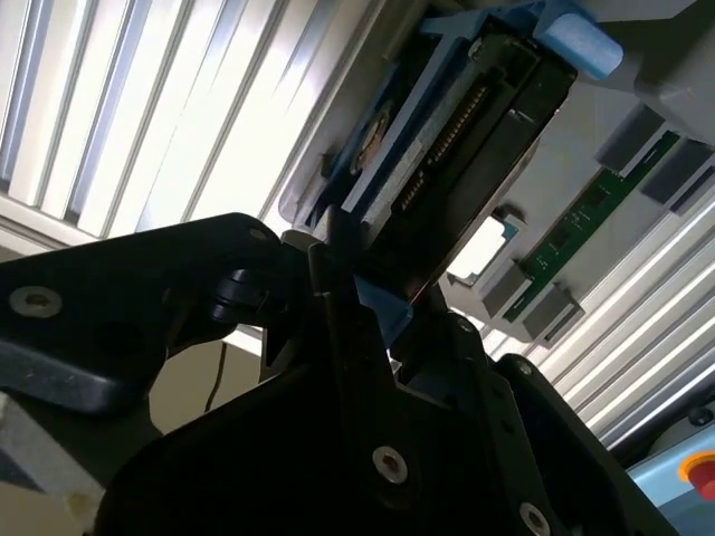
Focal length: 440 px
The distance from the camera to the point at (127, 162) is 255 mm.
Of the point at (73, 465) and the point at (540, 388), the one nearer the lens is the point at (73, 465).
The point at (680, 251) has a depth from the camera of 294 mm.
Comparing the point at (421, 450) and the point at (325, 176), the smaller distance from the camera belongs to the point at (421, 450).
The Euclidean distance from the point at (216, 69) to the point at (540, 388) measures 218 mm.
